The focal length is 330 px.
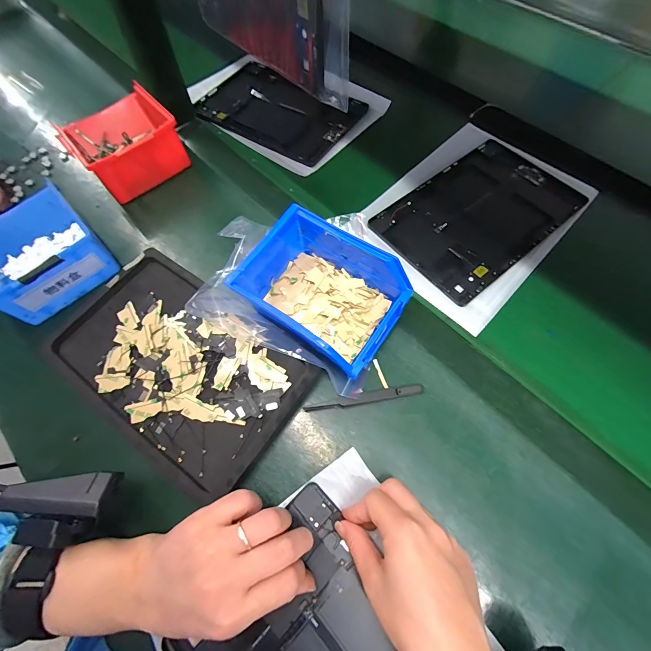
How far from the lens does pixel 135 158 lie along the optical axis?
0.423m

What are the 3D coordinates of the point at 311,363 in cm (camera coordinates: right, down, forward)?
(-1.3, 3.6, 30.7)

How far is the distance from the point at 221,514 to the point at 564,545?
0.894ft

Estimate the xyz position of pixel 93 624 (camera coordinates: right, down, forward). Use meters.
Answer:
(-0.152, 0.196, 0.214)

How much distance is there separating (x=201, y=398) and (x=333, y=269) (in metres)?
0.186

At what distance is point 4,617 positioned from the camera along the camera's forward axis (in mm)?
208

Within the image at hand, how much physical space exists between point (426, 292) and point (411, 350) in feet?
0.239

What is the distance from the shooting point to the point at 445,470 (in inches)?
11.35

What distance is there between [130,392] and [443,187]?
444mm

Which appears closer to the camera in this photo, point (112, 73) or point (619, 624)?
point (619, 624)

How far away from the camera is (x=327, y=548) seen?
26.7cm

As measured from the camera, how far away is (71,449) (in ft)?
1.043

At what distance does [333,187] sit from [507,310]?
0.301m

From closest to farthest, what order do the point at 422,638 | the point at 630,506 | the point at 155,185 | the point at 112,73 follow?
the point at 422,638
the point at 630,506
the point at 155,185
the point at 112,73

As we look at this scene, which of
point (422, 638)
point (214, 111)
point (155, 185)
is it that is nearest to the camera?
point (422, 638)

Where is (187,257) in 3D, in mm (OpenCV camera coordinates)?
(-173, -85, 411)

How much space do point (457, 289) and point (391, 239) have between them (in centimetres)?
10.0

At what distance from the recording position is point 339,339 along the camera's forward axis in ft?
1.063

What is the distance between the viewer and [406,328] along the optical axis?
344 mm

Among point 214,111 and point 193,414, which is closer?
point 193,414

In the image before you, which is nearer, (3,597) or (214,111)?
(3,597)

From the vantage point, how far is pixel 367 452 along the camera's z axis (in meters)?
0.296

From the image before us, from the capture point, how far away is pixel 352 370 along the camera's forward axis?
0.948ft
